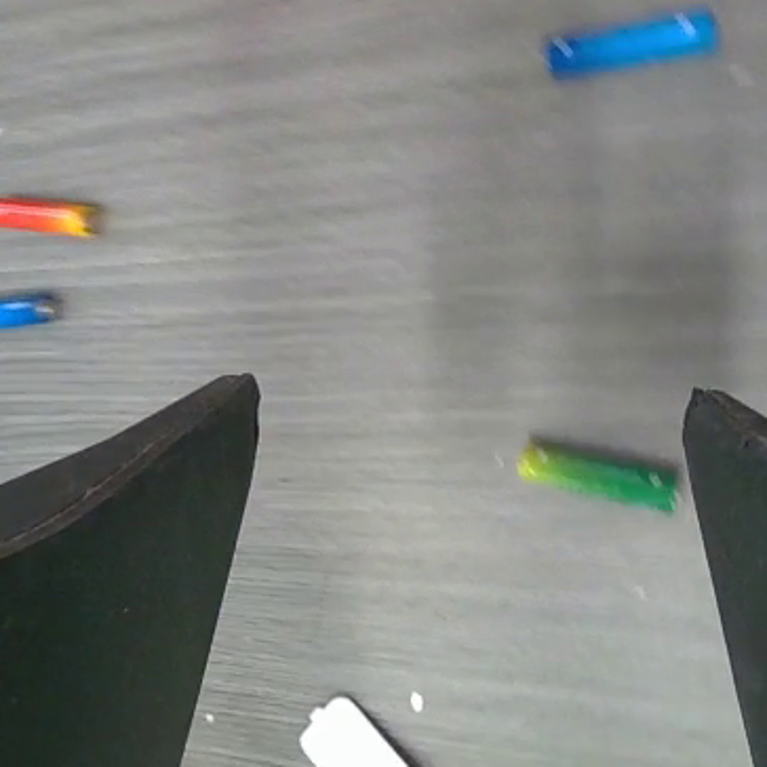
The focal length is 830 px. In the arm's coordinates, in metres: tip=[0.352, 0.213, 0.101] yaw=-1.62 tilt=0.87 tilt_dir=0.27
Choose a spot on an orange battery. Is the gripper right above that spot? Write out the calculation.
Orange battery: at (9, 211)
Where the gripper would land: (578, 354)
Gap right in the image: about -0.191 m
Gap up in the image: about 0.041 m
Image right, in the arm's axes = (cos(yaw), sin(yaw)) = (cos(-1.62), sin(-1.62)) = (-0.049, -0.999)
Image up, in the arm's axes = (-sin(yaw), cos(yaw)) = (0.999, -0.049)
Move = gap right * image right + gap up * image up = -0.191 * (-0.049, -0.999) + 0.041 * (0.999, -0.049) = (0.050, 0.189) m
Goal = tip + move = (0.352, 0.213) + (0.050, 0.189) = (0.402, 0.402) m
Length of the move = sqrt(0.050^2 + 0.189^2) = 0.196 m
Lined up (within 0.02 m)? 0.196 >= 0.02, so no
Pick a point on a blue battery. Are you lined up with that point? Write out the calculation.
Blue battery: at (679, 34)
Where the gripper would land: (578, 354)
Gap right in the image: about 0.027 m
Gap up in the image: about 0.081 m
Image right, in the arm's axes = (cos(yaw), sin(yaw)) = (cos(-1.62), sin(-1.62)) = (-0.049, -0.999)
Image up, in the arm's axes = (-sin(yaw), cos(yaw)) = (0.999, -0.049)
Move = gap right * image right + gap up * image up = 0.027 * (-0.049, -0.999) + 0.081 * (0.999, -0.049) = (0.080, -0.031) m
Goal = tip + move = (0.352, 0.213) + (0.080, -0.031) = (0.432, 0.182) m
Length of the move = sqrt(0.080^2 + (-0.031)^2) = 0.086 m
Lined up (within 0.02 m)? 0.086 >= 0.02, so no
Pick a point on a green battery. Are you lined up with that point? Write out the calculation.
Green battery: at (645, 485)
Where the gripper would land: (578, 354)
Gap right in the image: about 0.020 m
Gap up in the image: about -0.034 m
Image right, in the arm's axes = (cos(yaw), sin(yaw)) = (cos(-1.62), sin(-1.62)) = (-0.049, -0.999)
Image up, in the arm's axes = (-sin(yaw), cos(yaw)) = (0.999, -0.049)
Move = gap right * image right + gap up * image up = 0.020 * (-0.049, -0.999) + (-0.034) * (0.999, -0.049) = (-0.035, -0.018) m
Goal = tip + move = (0.352, 0.213) + (-0.035, -0.018) = (0.317, 0.195) m
Length of the move = sqrt((-0.035)^2 + (-0.018)^2) = 0.039 m
Lined up (within 0.02 m)? 0.039 >= 0.02, so no
